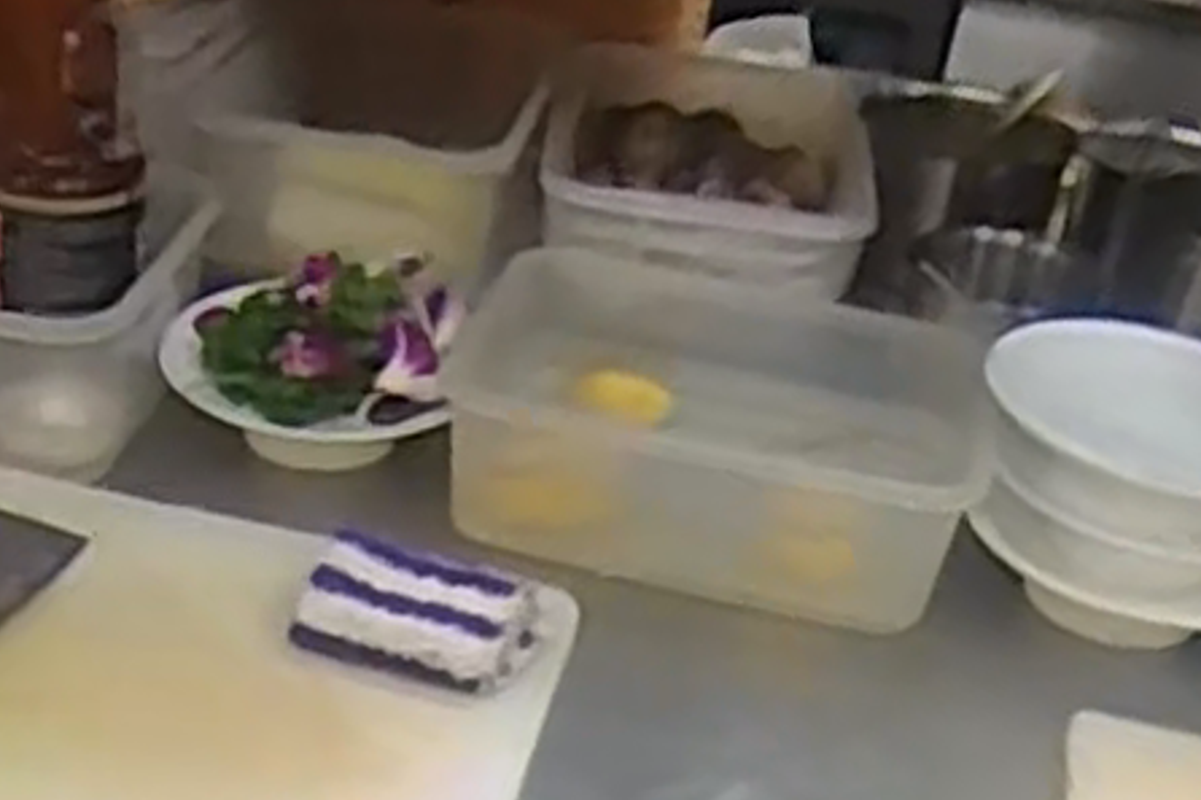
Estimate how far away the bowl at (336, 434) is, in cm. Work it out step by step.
Opposite edges: (182, 309), (389, 455)
Physical size: about 15.1 cm
Size in pixels = sqrt((389 - 182)^2 + (455 - 309)^2) = 253 px
Focal length: about 1920 px
Depth = focal length * physical size / size in pixels = 1920 * 15.1 / 253 = 114.6 cm
